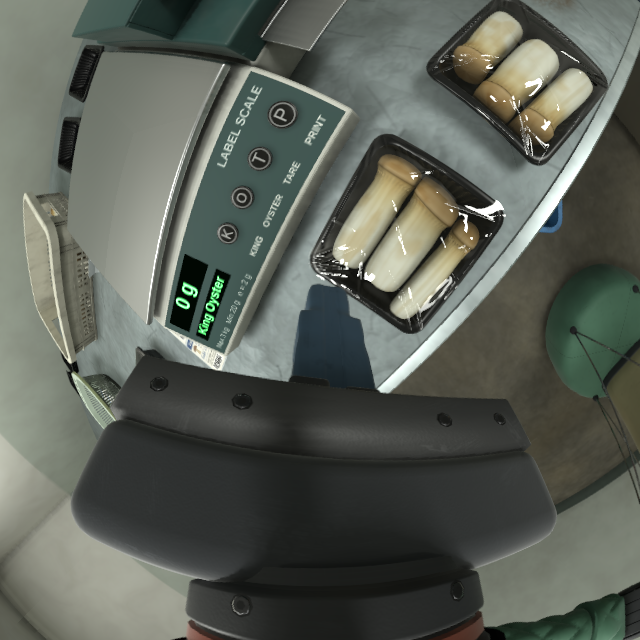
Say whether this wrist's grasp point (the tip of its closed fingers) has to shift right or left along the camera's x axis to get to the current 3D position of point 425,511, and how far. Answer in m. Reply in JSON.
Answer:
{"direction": "right", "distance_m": 0.017}

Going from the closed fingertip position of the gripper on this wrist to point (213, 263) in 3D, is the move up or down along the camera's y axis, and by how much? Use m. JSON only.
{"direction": "up", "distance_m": 0.045}

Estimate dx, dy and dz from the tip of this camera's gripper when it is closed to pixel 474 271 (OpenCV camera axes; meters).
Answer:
(0.139, -0.034, 0.071)

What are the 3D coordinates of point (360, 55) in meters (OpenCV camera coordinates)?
(0.038, -0.247, 0.171)

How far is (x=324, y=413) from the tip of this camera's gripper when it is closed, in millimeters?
98

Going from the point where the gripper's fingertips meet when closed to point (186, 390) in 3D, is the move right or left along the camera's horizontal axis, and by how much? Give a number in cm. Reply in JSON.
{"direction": "left", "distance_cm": 3.3}

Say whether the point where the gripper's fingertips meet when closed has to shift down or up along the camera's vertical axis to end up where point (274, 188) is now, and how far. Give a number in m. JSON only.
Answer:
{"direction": "up", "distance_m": 0.099}

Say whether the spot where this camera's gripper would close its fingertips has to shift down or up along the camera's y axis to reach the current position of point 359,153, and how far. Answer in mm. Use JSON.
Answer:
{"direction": "up", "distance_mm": 141}

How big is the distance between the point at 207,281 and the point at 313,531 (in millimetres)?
266

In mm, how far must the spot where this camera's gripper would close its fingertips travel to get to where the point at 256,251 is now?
122

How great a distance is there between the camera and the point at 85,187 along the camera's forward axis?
0.802ft

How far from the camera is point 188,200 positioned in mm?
216

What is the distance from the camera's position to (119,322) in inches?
19.61

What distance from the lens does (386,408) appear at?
0.064 meters

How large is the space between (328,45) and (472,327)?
1.076m

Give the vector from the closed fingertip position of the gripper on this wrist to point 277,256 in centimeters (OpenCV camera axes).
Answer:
(-4.4, -5.2, 11.0)

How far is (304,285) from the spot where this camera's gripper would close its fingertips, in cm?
14.7

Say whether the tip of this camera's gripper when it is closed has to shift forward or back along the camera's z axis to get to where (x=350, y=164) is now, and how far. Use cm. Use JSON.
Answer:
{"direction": "forward", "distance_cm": 7.3}

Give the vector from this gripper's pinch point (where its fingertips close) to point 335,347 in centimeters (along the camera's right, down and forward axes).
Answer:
(0.3, 2.1, -4.9)

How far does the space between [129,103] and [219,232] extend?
187 mm
